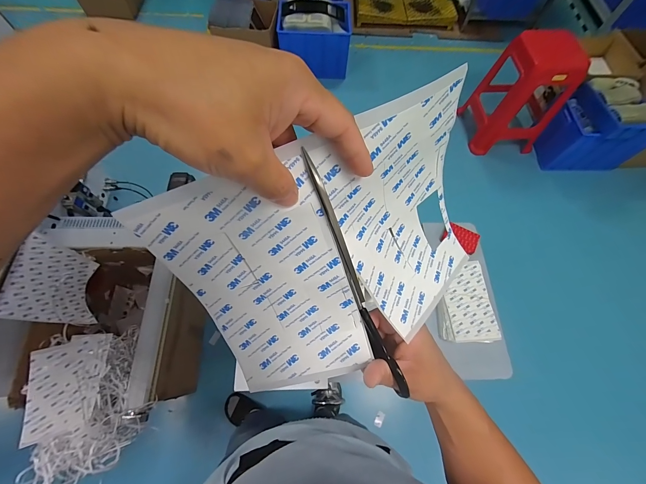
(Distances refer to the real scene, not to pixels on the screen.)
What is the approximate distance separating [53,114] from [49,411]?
3.135ft

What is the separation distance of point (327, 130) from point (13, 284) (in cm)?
91.7

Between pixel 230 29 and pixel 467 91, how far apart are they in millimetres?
1689

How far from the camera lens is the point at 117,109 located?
11.6 cm

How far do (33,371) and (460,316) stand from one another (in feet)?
3.781

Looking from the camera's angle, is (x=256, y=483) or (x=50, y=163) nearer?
(x=50, y=163)

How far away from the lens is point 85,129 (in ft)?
0.392

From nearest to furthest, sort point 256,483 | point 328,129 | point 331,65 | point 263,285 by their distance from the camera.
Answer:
1. point 328,129
2. point 263,285
3. point 256,483
4. point 331,65

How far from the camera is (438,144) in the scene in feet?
0.817

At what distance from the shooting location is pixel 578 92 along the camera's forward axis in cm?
150.6

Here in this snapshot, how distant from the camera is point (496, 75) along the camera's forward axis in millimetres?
1621

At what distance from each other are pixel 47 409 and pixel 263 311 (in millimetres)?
845

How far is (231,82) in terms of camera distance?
125 millimetres

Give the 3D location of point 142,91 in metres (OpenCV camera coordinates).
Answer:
(-0.072, -0.060, 0.114)

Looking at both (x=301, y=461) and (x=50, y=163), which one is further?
(x=301, y=461)

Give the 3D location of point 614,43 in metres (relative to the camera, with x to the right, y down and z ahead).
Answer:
(1.615, -1.103, 1.587)

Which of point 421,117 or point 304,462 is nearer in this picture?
point 421,117

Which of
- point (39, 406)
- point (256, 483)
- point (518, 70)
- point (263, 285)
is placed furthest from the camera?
point (518, 70)

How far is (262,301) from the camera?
10.18 inches

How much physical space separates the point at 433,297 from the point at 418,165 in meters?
0.136

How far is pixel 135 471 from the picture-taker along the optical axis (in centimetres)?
118.1

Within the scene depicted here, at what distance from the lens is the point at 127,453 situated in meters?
1.175

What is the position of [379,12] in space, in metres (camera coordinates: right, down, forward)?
(0.429, -1.754, 2.187)
